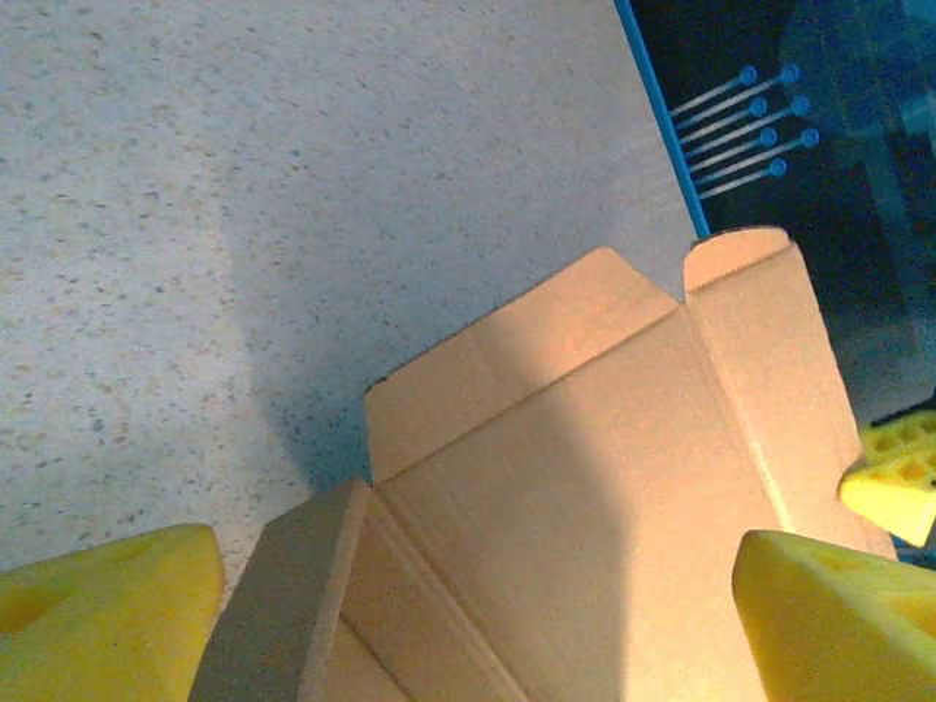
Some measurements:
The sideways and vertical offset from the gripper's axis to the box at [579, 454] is 46 mm right and 85 mm down.
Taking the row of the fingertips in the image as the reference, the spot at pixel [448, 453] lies above it.
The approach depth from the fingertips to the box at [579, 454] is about 140 mm.
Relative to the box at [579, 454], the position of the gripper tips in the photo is lower.
